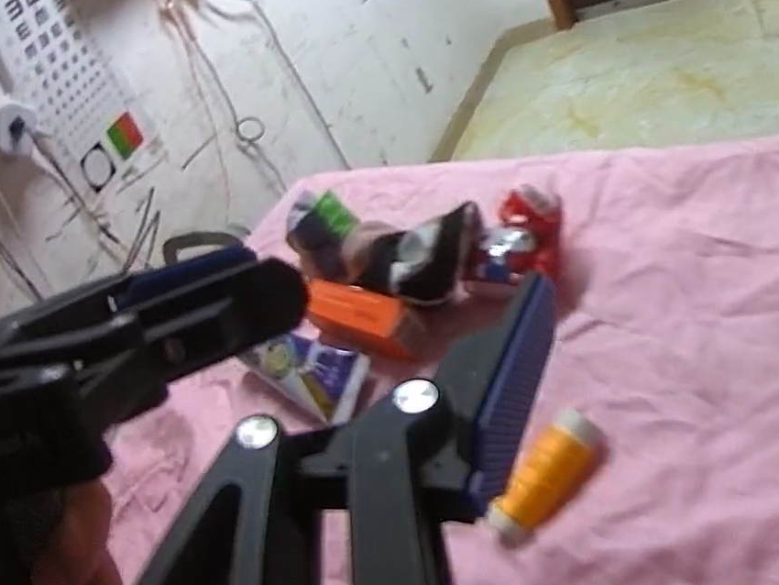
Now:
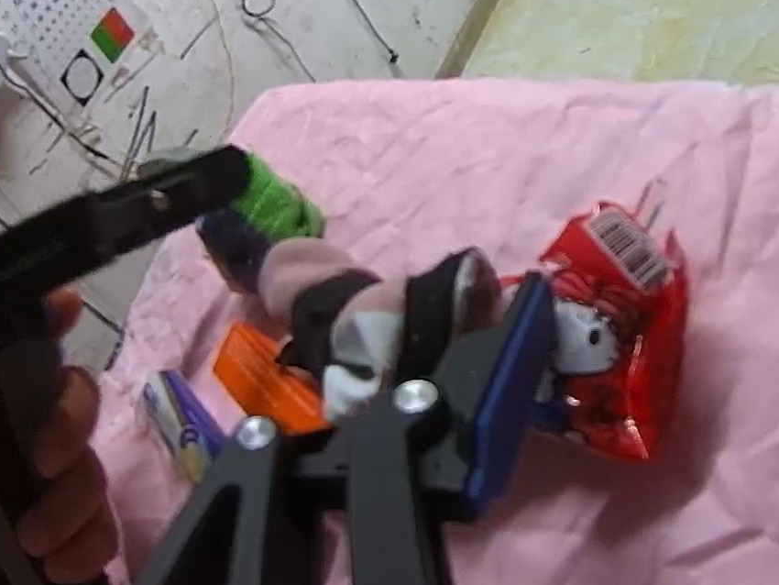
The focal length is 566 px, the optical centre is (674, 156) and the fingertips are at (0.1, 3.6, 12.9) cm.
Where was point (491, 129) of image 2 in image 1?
[469, 183]
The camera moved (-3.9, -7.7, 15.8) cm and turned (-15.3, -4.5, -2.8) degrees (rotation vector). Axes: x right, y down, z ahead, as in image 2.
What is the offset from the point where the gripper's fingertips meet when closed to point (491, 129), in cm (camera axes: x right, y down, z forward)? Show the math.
Same point in image 1: (469, 183)
Lens distortion: small
With the camera's turn undone = (469, 183) rotated by (15.3, 4.5, 2.8) degrees = (516, 22)
Parallax in y = 22 − 129 = -107 px
Pixels from centre = 22 − 156 = -134 px
Depth = (focal length × move down − pixels from centre × move ahead) / parallax = (566 × (-7.7) − (-134) × 15.8) / (-107) = (-4358.2 − (-2117.2)) / (-107) = -2241 / (-107) = 20.9 cm
Right of the camera ≈ -7.0 cm
Down from the camera ≈ -1.0 cm
Offset = (right, down, depth) − fingertips = (-7.0, -1.0, 20.9) − (0.1, 3.6, 12.9) = (-7.1, -4.6, 8.0) cm
If I closed now, would that point be between the fingertips? no
